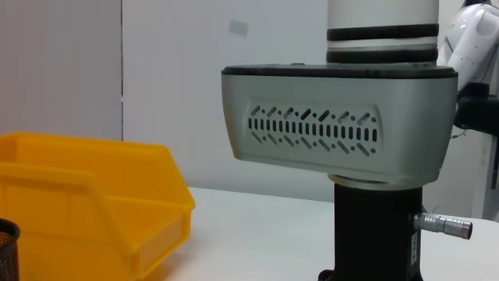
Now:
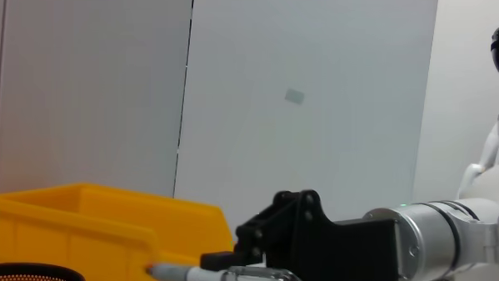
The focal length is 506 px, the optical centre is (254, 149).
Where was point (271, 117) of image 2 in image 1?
[215, 51]
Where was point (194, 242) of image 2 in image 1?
[142, 183]
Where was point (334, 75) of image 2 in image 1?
[277, 2]
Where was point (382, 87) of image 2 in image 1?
[326, 13]
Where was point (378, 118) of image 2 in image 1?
[324, 45]
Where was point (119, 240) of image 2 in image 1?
[58, 186]
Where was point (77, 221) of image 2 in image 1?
[11, 170]
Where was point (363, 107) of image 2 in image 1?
[308, 34]
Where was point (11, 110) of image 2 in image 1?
out of view
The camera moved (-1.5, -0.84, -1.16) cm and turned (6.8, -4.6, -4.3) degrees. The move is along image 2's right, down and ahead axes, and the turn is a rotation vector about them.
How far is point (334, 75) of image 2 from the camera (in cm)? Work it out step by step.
Match in image 1: (277, 2)
Lens distortion: small
With the camera's turn undone = (277, 2) rotated by (-6.8, 4.6, 4.3) degrees = (325, 68)
Parallax in x = 325 − 334 = -9 px, too small to triangulate
Depth by eye ≈ 81.3 cm
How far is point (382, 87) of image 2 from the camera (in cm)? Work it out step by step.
Match in image 1: (326, 13)
Lens distortion: small
With the camera's turn undone = (326, 13) rotated by (-6.8, 4.6, 4.3) degrees = (374, 81)
Parallax in x = 374 − 382 = -8 px, too small to triangulate
Depth by eye ≈ 79.5 cm
